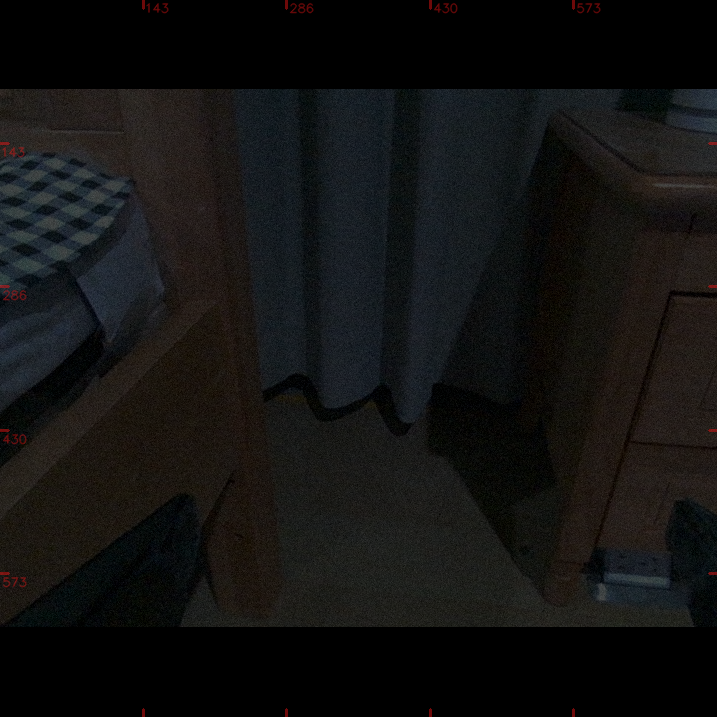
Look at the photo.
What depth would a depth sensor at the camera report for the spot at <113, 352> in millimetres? Roughly 386 mm.
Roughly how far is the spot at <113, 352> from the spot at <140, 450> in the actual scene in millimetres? Roughly 73 mm.
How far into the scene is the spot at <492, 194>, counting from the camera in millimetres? Roughly 820 mm.
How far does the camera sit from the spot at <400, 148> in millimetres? Roughly 799 mm.
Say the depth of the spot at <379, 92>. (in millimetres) Roughly 752 mm.
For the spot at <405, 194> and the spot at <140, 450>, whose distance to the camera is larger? The spot at <405, 194>.
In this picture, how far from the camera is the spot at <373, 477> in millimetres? Roughly 865 mm.
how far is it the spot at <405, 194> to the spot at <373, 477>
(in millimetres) Roughly 402 mm.
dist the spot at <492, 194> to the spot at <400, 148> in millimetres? Roughly 142 mm.
